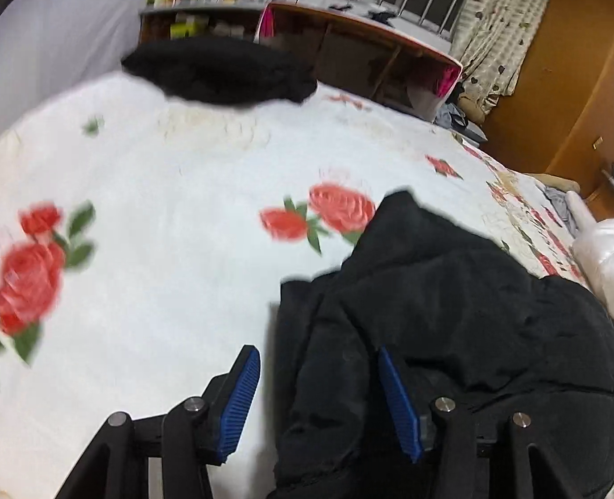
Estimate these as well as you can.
Weighing pixel x=160, y=101 against pixel x=169, y=264 for camera distance, the nearer is pixel x=169, y=264.
Comparing pixel x=134, y=85 and pixel x=451, y=105, the more distant object is pixel x=451, y=105.
Along the camera's viewing axis, pixel x=288, y=101 is 0.555 metres out.
From where the picture was taken, pixel x=139, y=119 is about 0.320 metres away.
